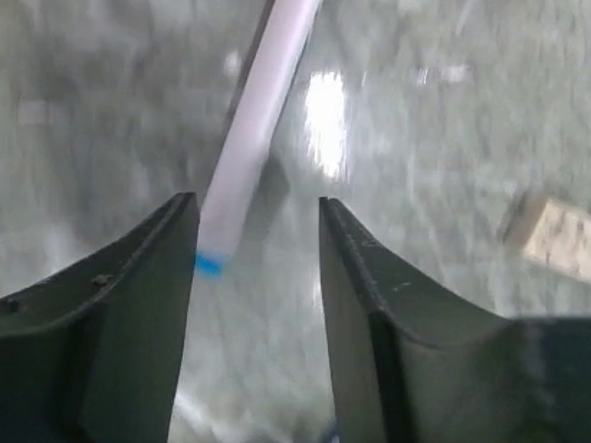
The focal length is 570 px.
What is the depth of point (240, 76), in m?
0.16
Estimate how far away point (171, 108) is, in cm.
15.9
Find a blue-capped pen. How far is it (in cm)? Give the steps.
Pixel: (275, 74)
Opposite edges: (249, 50), (296, 67)
Apparent size = sqrt((296 - 249)**2 + (67 - 50)**2) = 50 px
Actual size ~ 1.5 cm
Depth = focal length * actual size / apparent size = 570 * 1.5 / 50 = 17.1 cm
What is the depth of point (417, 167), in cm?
18.1
